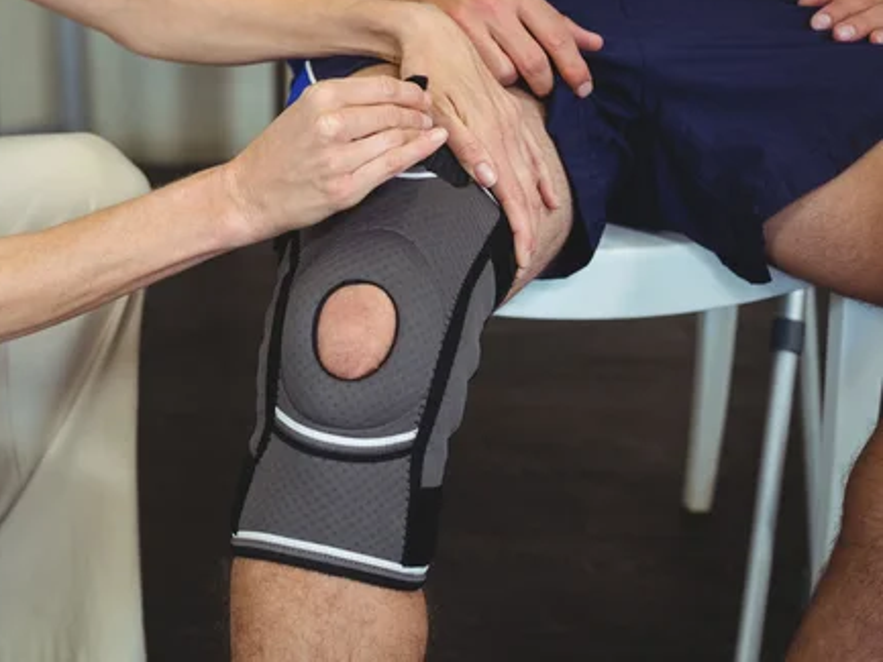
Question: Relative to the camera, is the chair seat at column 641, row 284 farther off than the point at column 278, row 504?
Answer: Yes

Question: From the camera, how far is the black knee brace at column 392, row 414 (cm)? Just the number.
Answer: 145.4

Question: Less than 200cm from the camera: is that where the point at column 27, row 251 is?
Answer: Yes

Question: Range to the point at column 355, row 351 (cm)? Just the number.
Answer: 146.0

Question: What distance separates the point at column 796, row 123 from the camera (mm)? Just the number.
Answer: 1647

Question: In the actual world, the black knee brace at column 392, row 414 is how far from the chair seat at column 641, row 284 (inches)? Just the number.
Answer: 11.1

